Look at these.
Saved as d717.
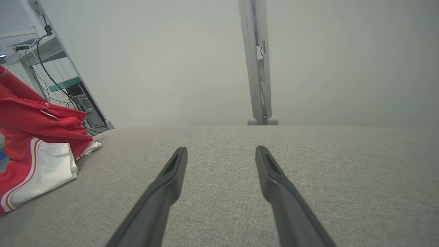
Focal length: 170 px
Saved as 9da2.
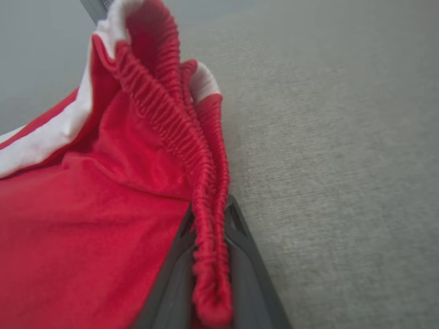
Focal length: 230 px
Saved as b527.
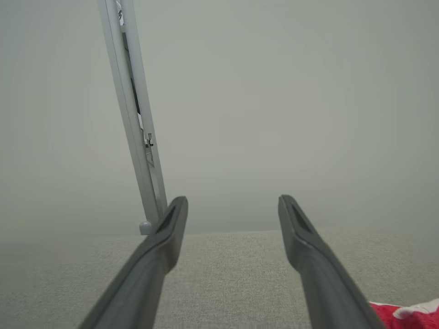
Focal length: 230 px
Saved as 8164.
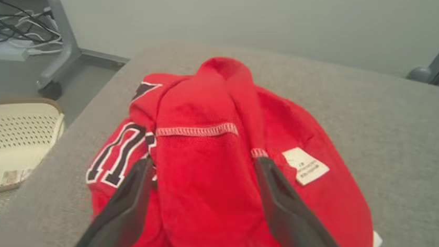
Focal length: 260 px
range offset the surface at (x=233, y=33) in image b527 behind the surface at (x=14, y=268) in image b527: 204 millimeters.
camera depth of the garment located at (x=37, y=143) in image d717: 325 millimeters.
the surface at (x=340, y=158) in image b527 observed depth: 583 millimeters.
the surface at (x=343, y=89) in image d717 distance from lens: 500 millimeters.
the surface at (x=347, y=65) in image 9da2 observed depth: 142 millimeters.
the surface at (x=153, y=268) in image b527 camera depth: 70 millimeters.
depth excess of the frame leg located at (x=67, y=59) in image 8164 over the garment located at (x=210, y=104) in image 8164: 640 millimeters.
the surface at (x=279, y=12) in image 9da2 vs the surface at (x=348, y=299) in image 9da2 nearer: The surface at (x=348, y=299) in image 9da2.
